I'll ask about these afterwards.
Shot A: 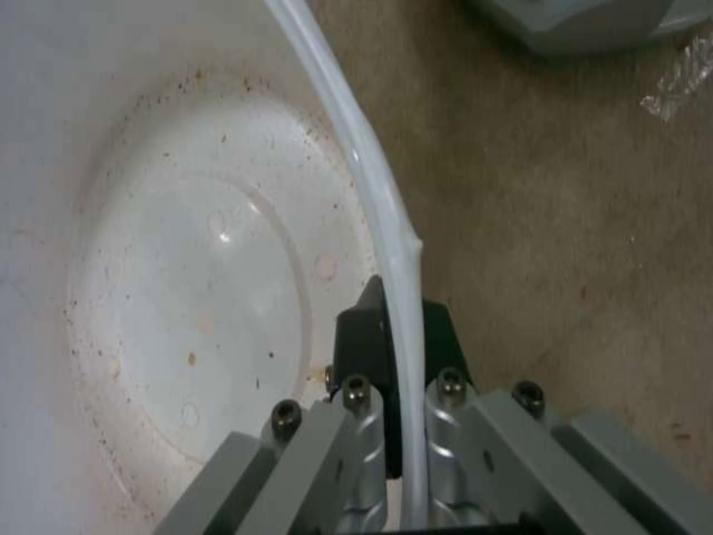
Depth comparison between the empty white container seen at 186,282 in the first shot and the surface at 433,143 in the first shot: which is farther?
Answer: Looking at the empty white container seen at 186,282 in the first shot and the surface at 433,143 in the first shot, the one further back is the surface at 433,143 in the first shot.
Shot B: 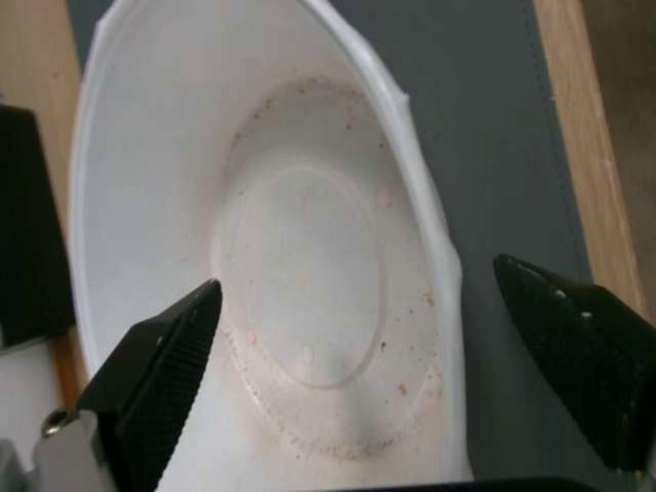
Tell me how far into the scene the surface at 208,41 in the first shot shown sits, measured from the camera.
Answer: The surface at 208,41 in the first shot shown appears at a camera distance of 16.4 centimetres.
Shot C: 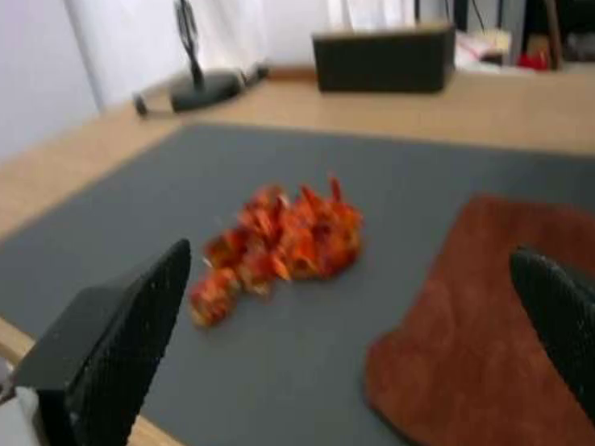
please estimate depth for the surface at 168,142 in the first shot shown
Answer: The surface at 168,142 in the first shot shown has a depth from the camera of 18.9 centimetres.
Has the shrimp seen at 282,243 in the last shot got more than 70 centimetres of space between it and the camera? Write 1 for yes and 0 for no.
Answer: 0
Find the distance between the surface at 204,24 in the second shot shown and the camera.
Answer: The estimated depth of the surface at 204,24 in the second shot shown from the camera is 18.7 centimetres.
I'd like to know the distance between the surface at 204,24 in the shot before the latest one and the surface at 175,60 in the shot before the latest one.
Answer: Taking depth into account, the surface at 204,24 in the shot before the latest one and the surface at 175,60 in the shot before the latest one are 2.6 centimetres apart.
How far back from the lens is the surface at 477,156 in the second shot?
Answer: The surface at 477,156 in the second shot is at a depth of 17.9 centimetres.
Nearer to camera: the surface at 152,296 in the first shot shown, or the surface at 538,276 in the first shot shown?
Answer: Comparing the surface at 152,296 in the first shot shown with the surface at 538,276 in the first shot shown, the nearer to the camera is the surface at 152,296 in the first shot shown.
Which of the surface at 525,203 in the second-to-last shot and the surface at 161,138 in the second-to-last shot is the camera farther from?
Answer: In terms of distance to the camera, between the surface at 525,203 in the second-to-last shot and the surface at 161,138 in the second-to-last shot the larger belongs to the surface at 161,138 in the second-to-last shot.
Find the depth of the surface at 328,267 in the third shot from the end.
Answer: The surface at 328,267 in the third shot from the end sits 18.2 centimetres from the camera.
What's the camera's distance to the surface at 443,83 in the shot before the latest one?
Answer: The depth of the surface at 443,83 in the shot before the latest one is 18.3 centimetres.
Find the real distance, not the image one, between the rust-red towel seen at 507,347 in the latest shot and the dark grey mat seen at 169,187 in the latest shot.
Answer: The 3D distance between the rust-red towel seen at 507,347 in the latest shot and the dark grey mat seen at 169,187 in the latest shot comes to 44.4 centimetres.
